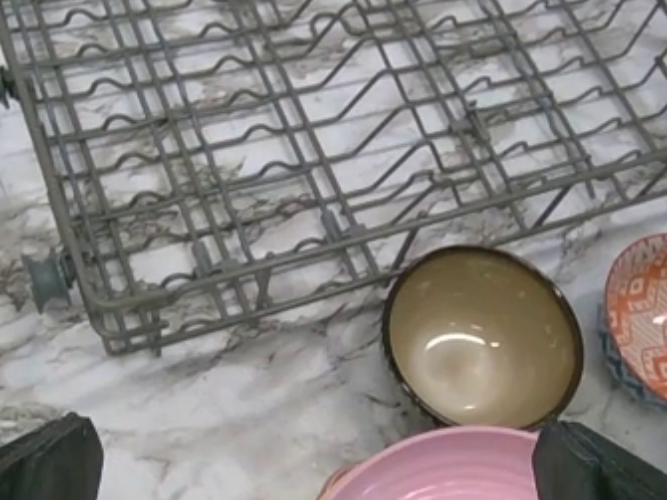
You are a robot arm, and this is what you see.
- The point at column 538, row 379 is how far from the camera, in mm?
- 437 millimetres
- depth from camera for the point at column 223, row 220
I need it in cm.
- 49.0 centimetres
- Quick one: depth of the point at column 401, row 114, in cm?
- 55.4 centimetres
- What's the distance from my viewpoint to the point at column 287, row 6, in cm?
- 58.6 centimetres
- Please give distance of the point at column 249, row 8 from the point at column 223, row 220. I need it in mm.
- 174 millimetres
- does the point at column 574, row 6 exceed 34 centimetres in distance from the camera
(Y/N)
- Y
